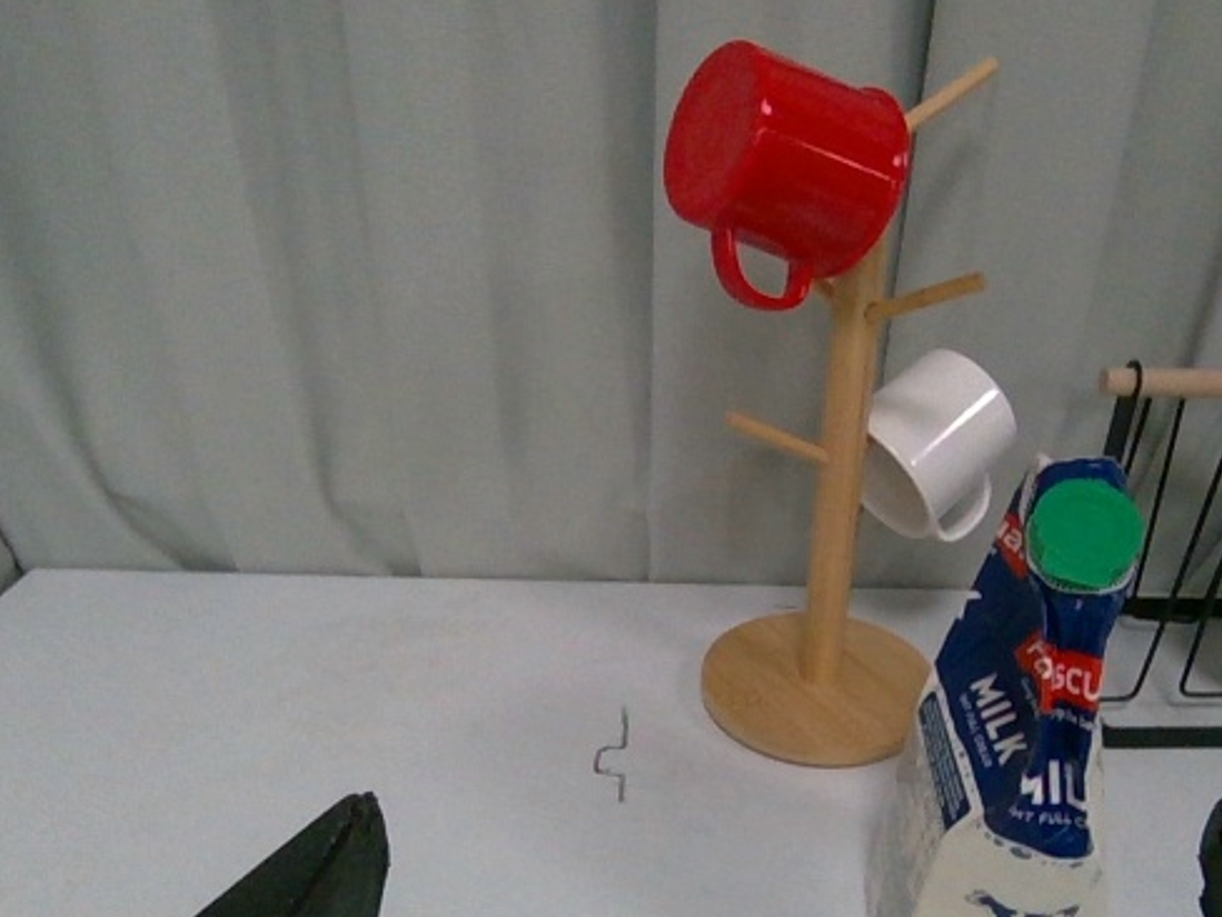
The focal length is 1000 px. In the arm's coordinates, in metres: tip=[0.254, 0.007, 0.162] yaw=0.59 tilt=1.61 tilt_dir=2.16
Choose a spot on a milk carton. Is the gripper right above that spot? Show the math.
Milk carton: pixel (1010, 780)
Going straight down, the gripper lands: below the picture
Error right in the picture ~ 0.095 m
Error up in the picture ~ 0.163 m
Picture right, in the arm's axes = (cos(yaw), sin(yaw)) = (cos(0.59), sin(0.59)) = (0.831, 0.556)
Picture up, in the arm's axes = (-sin(yaw), cos(yaw)) = (-0.556, 0.831)
Move = error right * picture right + error up * picture up = 0.095 * (0.831, 0.556) + 0.163 * (-0.556, 0.831) = (-0.012, 0.188) m
New position = tip + move = (0.254, 0.007) + (-0.012, 0.188) = (0.242, 0.195) m
Distance to move = sqrt((-0.012)**2 + 0.188**2) = 0.188 m
Lined up (within 0.02 m)? 0.188 >= 0.02, so no
